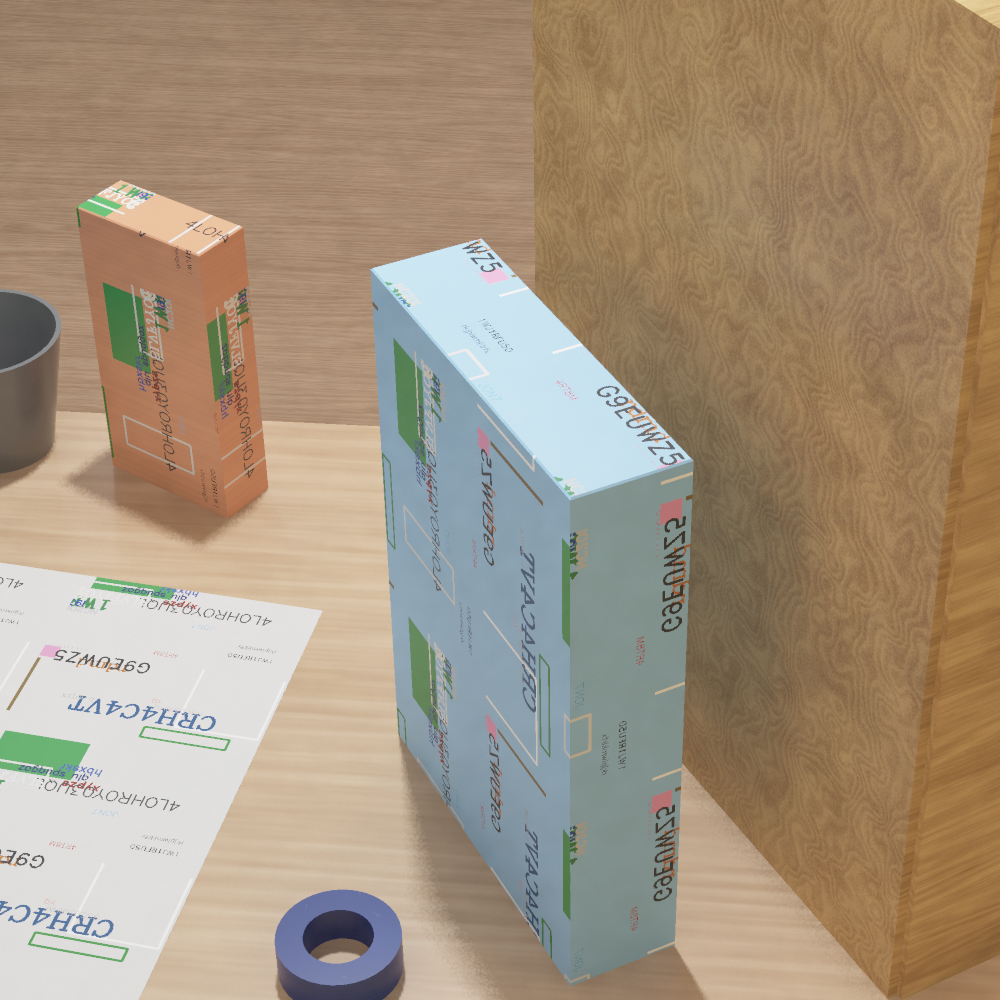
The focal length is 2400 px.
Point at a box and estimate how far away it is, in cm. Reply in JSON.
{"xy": [535, 601], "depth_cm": 97.1}
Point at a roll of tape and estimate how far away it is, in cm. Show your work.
Location: (339, 923)
Edge pixels: (275, 944), (402, 944)
Size in the image = 402 - 275 = 127 px
Physical size: about 5.7 cm
Depth = focal length * physical size / size in the image = 2400 * 5.7 / 127 = 107.7 cm
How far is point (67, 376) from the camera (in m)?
2.64
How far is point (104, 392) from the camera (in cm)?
135.7
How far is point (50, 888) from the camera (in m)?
1.13
